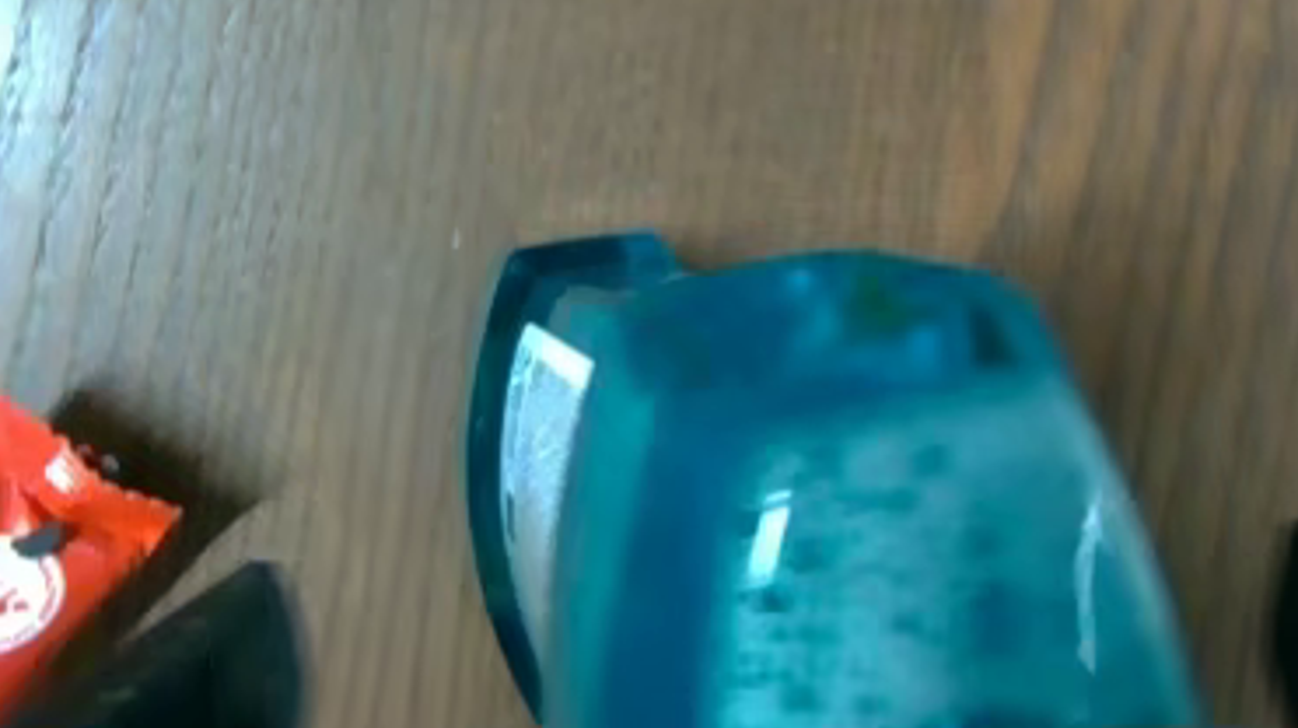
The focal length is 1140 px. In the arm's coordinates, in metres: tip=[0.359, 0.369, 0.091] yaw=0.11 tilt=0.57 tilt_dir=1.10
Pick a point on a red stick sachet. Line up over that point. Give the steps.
Red stick sachet: pixel (8, 537)
Where the gripper would land: (563, 465)
Offset right in the picture ≈ -0.075 m
Offset up in the picture ≈ -0.004 m
Picture right, in the arm's axes = (cos(yaw), sin(yaw)) = (cos(0.11), sin(0.11)) = (0.994, 0.110)
Picture up, in the arm's axes = (-sin(yaw), cos(yaw)) = (-0.110, 0.994)
Move = offset right * picture right + offset up * picture up = -0.075 * (0.994, 0.110) + (-0.004) * (-0.110, 0.994) = (-0.074, -0.012) m
New position = tip + move = (0.359, 0.369) + (-0.074, -0.012) = (0.285, 0.357) m
Distance to move = sqrt((-0.074)^2 + (-0.012)^2) = 0.075 m
Lined up to begin with (within 0.02 m)? 0.075 >= 0.02, so no
